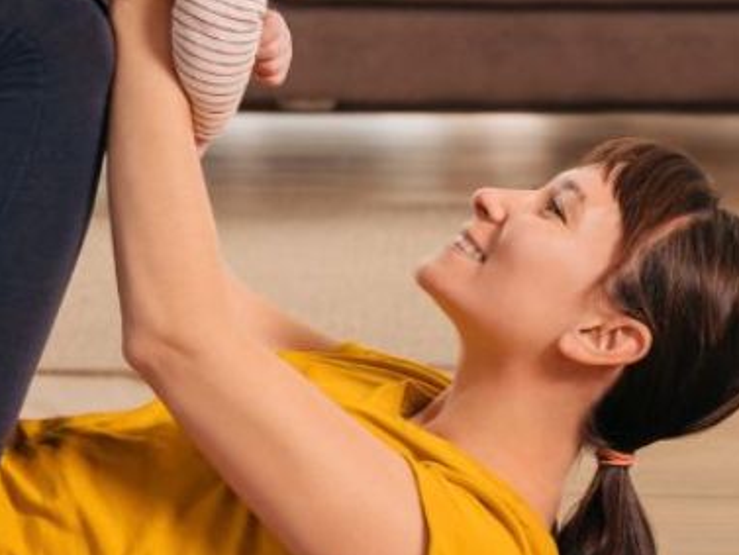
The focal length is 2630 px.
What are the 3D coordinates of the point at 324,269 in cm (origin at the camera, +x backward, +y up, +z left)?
(-344, 1, 6)

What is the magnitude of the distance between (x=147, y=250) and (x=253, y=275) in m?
1.85

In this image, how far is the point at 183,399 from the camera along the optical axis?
1531mm

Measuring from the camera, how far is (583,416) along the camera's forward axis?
1.65 metres

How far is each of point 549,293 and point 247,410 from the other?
0.21 metres

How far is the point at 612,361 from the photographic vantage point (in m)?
1.59

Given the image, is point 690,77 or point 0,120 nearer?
point 0,120

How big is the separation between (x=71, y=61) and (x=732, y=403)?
1.50ft

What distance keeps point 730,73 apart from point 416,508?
92.1 inches

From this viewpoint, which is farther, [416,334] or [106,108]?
[416,334]

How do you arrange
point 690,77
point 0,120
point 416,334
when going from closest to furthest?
point 0,120 → point 416,334 → point 690,77

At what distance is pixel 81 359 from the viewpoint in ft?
9.66

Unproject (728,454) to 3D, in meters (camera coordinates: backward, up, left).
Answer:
(-2.69, -0.18, -0.36)

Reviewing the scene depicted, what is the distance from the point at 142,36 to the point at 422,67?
86.0 inches

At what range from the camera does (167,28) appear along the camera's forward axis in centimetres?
158

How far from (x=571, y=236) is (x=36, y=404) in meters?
1.29

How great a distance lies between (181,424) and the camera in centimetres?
156

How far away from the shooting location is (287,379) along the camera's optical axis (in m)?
1.52

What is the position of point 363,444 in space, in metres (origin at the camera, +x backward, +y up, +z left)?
(-1.53, -0.10, 0.00)

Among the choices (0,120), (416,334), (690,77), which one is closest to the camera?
(0,120)

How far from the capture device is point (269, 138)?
4.39 meters

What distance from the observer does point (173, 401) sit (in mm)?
1538

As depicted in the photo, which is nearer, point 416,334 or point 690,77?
point 416,334
